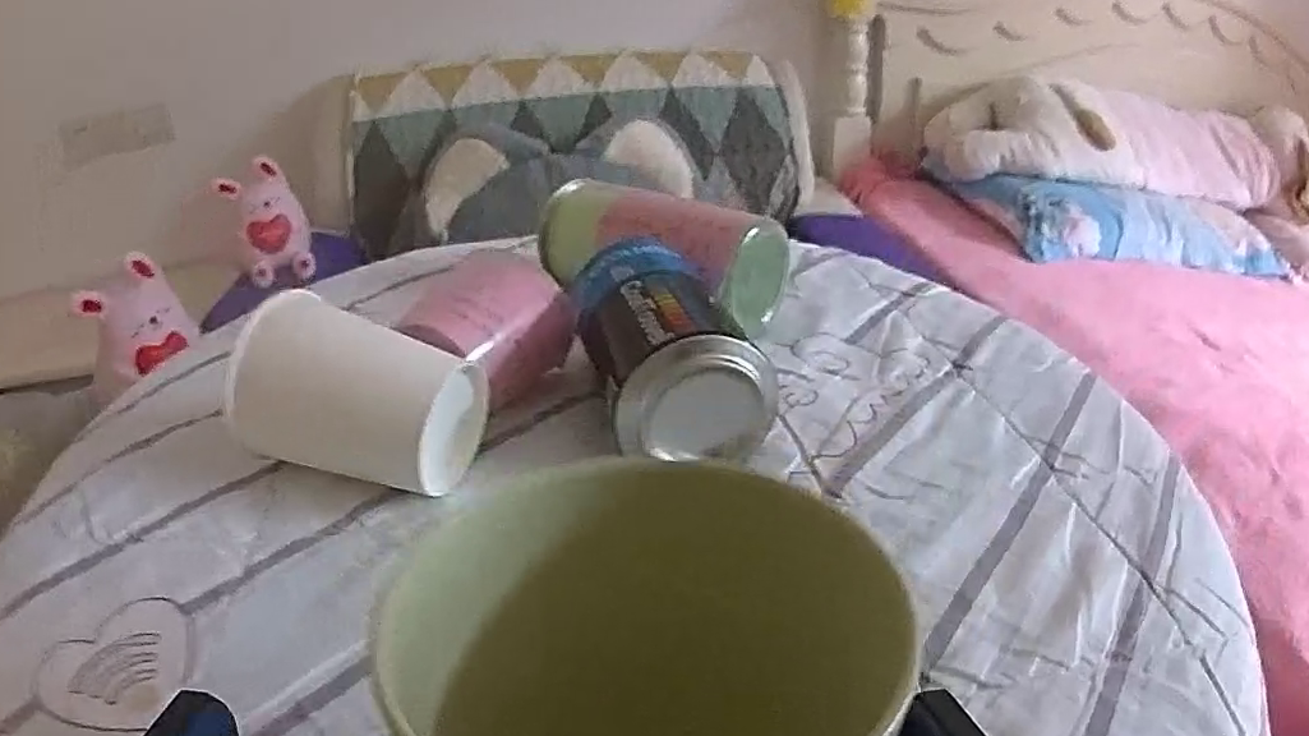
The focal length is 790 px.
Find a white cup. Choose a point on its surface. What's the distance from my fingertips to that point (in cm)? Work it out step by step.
Where the fingertips would meet: at (556, 675), depth ~ 13.1 cm
White cup: at (323, 387), depth ~ 28.1 cm
Ahead = object depth - fingertip depth = 28.1 - 13.1 = 15.0 cm
Right of the fingertips ~ -8.6 cm
Down from the fingertips ~ -6.5 cm
Straight-line distance = sqrt(ahead**2 + right**2 + down**2) = sqrt(15.0**2 + (-8.6)**2 + (-6.5)**2) = 18.5 cm
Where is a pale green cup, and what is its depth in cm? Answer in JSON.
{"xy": [643, 676], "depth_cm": 15.1}
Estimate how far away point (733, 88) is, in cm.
106.5
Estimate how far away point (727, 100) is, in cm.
106.1
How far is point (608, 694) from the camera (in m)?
0.15
